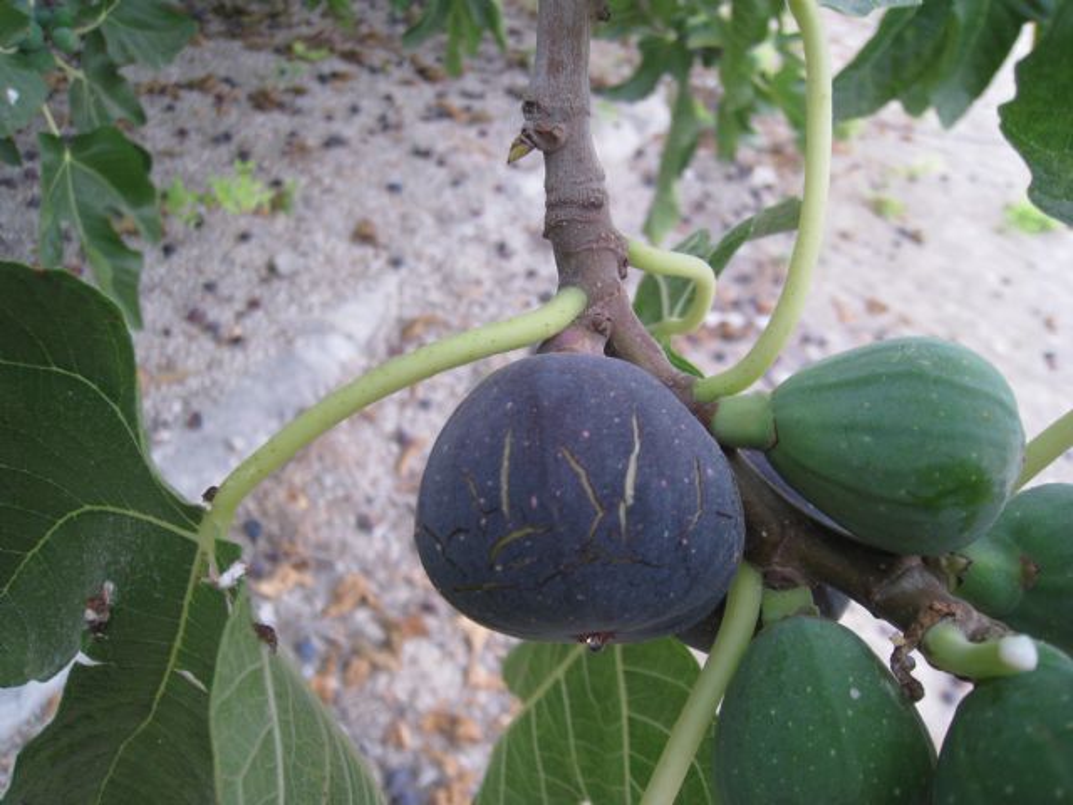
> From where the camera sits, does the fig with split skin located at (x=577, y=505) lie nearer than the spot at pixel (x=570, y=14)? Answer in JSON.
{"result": true}
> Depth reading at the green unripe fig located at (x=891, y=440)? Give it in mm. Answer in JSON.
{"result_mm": 252}
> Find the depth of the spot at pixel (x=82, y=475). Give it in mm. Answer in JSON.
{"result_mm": 277}
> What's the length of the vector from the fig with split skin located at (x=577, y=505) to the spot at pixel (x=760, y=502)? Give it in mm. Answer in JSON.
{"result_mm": 41}
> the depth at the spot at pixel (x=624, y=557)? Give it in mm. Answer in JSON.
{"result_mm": 244}
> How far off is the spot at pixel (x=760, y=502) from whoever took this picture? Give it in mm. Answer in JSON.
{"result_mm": 270}
